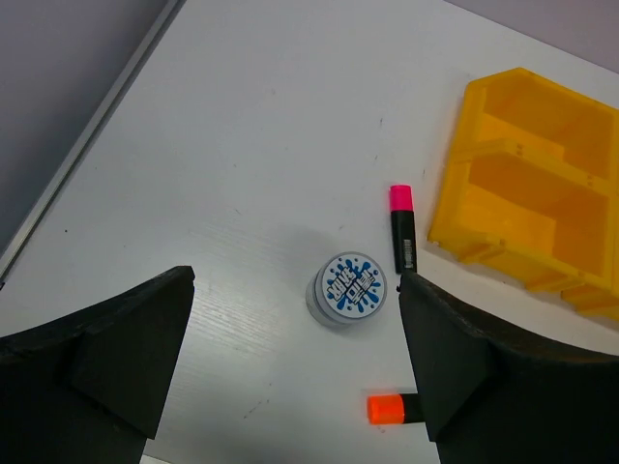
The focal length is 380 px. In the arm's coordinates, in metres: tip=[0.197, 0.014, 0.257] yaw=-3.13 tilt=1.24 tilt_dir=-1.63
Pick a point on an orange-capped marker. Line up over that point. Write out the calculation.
Orange-capped marker: pixel (385, 408)
Where the gripper would land: (256, 336)
Gap right in the image ~ 0.126 m
Gap up in the image ~ -0.066 m
Image right, in the arm's axes = (cos(yaw), sin(yaw)) = (cos(-3.13), sin(-3.13)) = (-1.000, -0.012)
Image up, in the arm's axes = (-sin(yaw), cos(yaw)) = (0.012, -1.000)
Move = gap right * image right + gap up * image up = 0.126 * (-1.000, -0.012) + (-0.066) * (0.012, -1.000) = (-0.127, 0.064) m
New position = tip + move = (0.197, 0.014) + (-0.127, 0.064) = (0.070, 0.078) m
Length of the move = sqrt((-0.127)**2 + 0.064**2) = 0.142 m
Lined up before the move (within 0.02 m)? 0.142 >= 0.02, so no
